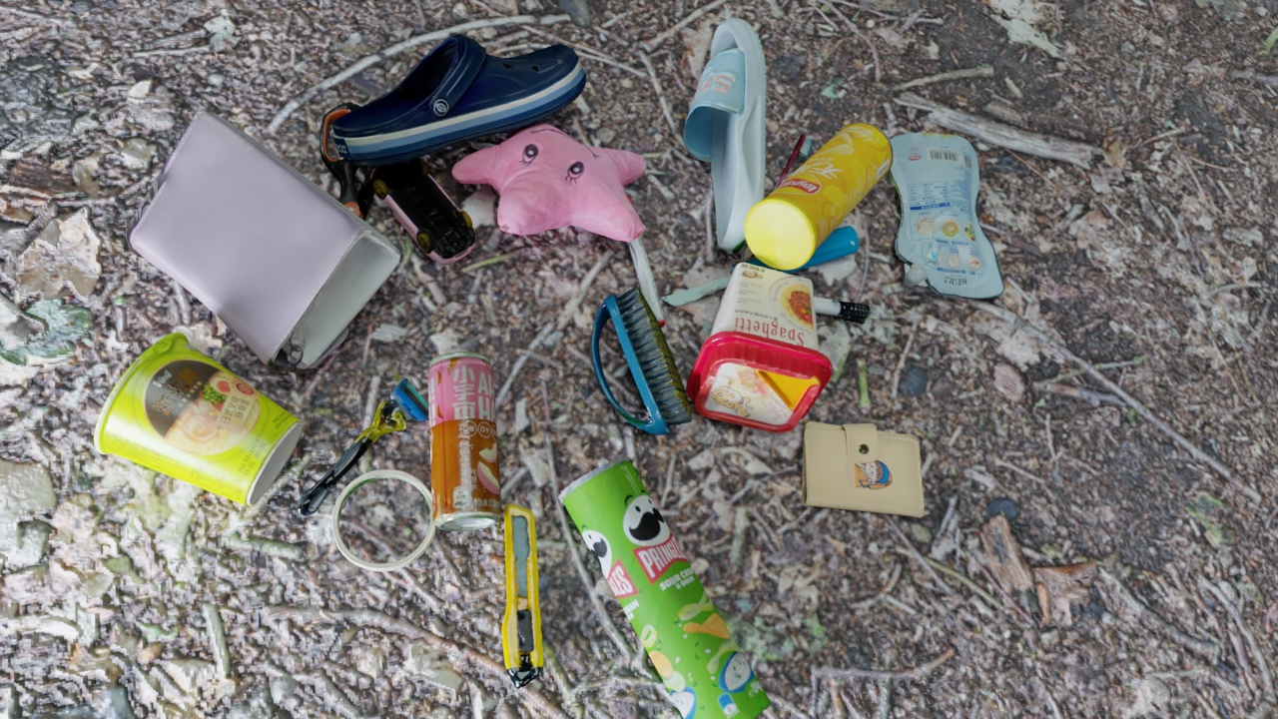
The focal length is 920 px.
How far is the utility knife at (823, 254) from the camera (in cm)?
93.0
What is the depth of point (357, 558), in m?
0.768
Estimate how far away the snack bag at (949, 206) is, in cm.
98.0
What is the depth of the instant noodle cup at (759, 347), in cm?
84.9
